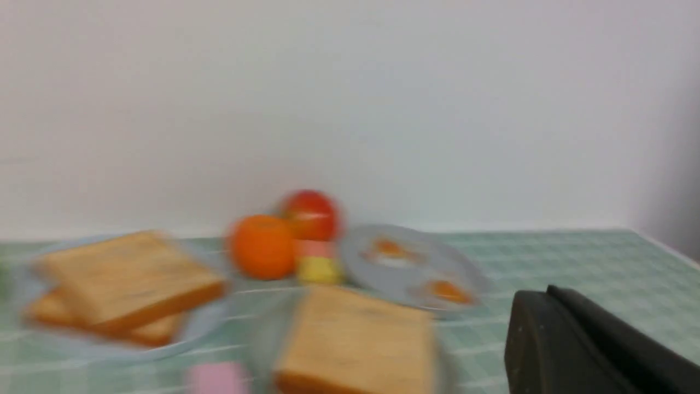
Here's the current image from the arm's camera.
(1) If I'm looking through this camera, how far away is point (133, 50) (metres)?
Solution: Roughly 0.472m.
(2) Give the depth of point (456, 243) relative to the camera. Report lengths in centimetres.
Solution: Its depth is about 71.2cm.
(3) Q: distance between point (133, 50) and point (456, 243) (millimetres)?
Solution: Straight line: 477mm.
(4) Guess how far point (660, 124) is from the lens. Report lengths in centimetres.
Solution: About 83.7cm from the camera.
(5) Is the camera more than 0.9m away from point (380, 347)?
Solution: No
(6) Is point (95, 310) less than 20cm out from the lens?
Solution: No
